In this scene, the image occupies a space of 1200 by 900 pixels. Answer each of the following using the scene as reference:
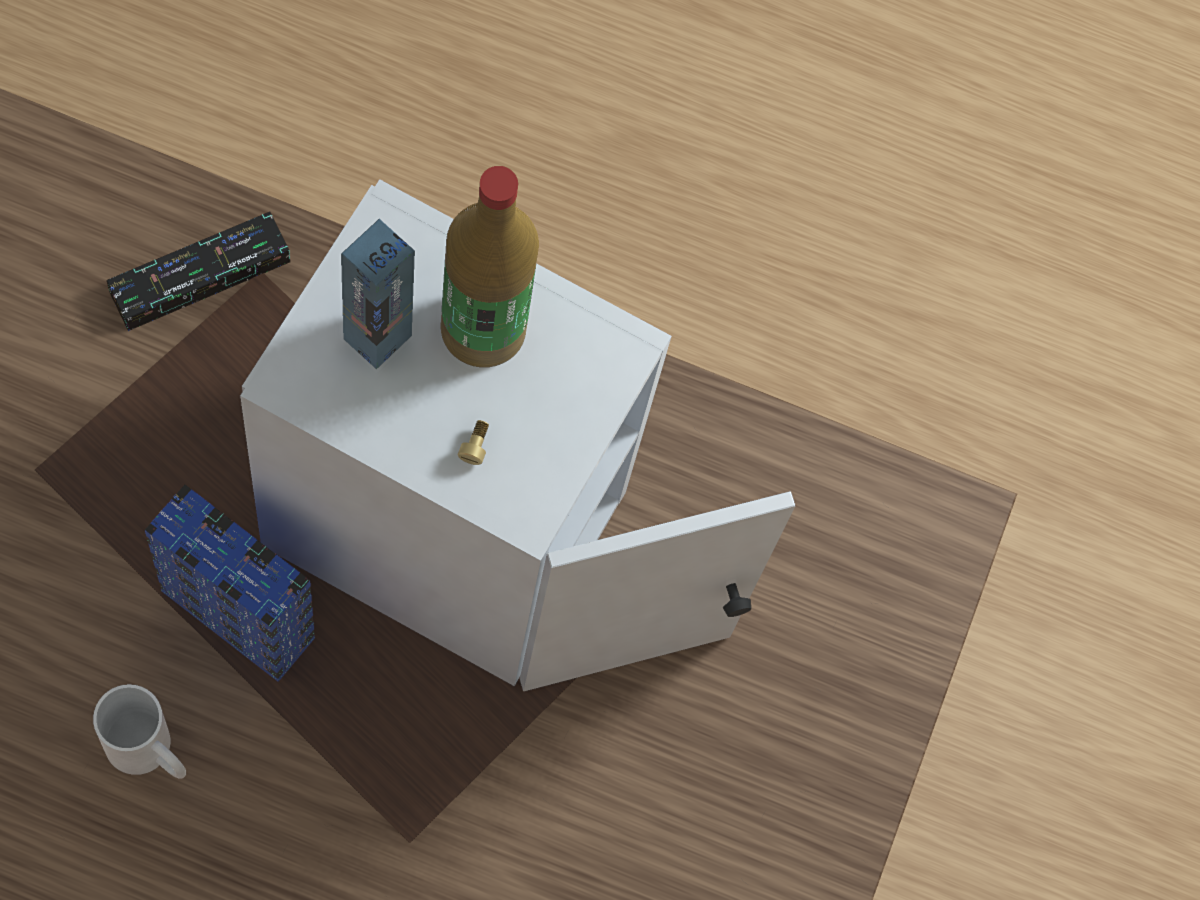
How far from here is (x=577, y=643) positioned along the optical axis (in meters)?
2.518

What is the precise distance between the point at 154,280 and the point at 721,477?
0.632 m

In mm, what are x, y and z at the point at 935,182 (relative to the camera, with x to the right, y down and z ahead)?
(487, -388, 3768)

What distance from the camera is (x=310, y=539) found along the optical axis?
100.67 inches

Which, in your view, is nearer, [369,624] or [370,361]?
[370,361]

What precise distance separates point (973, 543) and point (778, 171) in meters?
1.134

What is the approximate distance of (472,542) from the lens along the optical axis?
7.505ft

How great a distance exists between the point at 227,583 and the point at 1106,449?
1.615 metres

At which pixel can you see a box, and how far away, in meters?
(198,271), 2.736 meters

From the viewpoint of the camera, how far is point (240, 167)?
368.6 centimetres

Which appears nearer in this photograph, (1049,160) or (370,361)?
(370,361)

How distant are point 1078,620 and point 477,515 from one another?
5.055 feet

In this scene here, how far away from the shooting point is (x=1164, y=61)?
12.680 feet

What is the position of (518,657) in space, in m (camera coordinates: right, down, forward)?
(-0.080, 0.203, 2.546)

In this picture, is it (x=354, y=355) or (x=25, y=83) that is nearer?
(x=354, y=355)

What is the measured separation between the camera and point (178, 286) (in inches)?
107.43

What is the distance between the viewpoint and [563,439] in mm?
2270

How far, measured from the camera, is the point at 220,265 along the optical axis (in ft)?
8.991
